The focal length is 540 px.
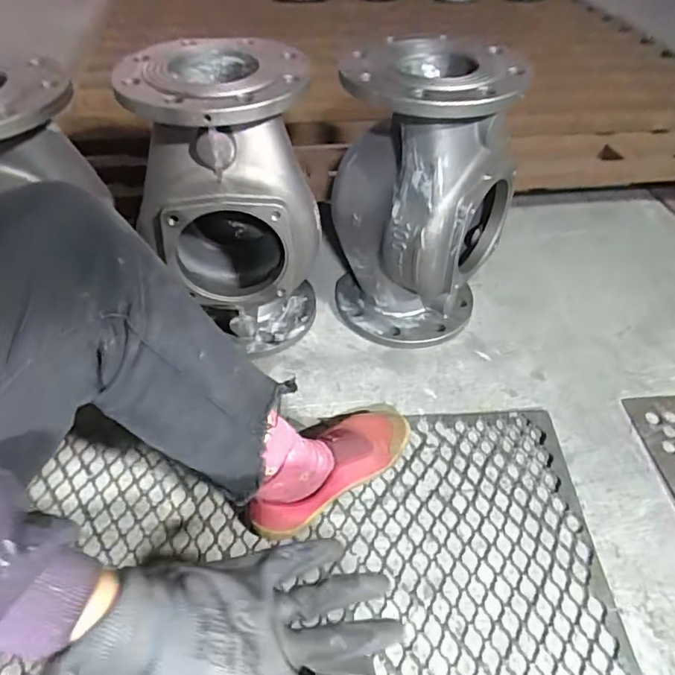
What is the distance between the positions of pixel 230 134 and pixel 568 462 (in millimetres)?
551

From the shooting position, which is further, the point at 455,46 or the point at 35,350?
the point at 455,46

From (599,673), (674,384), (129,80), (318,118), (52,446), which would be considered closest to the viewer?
(52,446)

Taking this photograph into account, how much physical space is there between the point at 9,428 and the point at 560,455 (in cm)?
59.2

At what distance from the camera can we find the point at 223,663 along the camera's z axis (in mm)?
283

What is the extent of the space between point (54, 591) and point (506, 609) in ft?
1.491

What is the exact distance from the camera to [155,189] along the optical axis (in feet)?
1.934

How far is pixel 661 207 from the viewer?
1.061 metres

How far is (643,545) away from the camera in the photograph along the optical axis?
1.966 ft

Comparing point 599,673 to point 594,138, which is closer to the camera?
point 599,673

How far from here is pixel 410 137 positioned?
1.996ft

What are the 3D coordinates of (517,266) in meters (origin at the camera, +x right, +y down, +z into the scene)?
(0.299, -0.118, 0.899)

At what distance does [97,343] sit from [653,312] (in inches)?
32.39

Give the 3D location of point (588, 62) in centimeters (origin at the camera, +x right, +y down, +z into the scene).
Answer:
(52.5, -57.6, 113.3)

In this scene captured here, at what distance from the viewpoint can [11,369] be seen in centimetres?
31.2

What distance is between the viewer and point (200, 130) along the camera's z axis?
550mm

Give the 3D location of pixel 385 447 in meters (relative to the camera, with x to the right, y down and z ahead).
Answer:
(0.056, 0.129, 0.633)

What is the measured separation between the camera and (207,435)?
17.73 inches

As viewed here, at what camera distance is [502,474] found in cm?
65.6

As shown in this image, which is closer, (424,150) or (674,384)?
(424,150)

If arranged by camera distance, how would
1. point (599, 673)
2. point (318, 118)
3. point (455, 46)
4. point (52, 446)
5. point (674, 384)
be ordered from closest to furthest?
point (52, 446)
point (599, 673)
point (455, 46)
point (674, 384)
point (318, 118)

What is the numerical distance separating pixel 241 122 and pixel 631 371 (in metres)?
0.622

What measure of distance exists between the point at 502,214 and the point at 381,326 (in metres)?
0.233
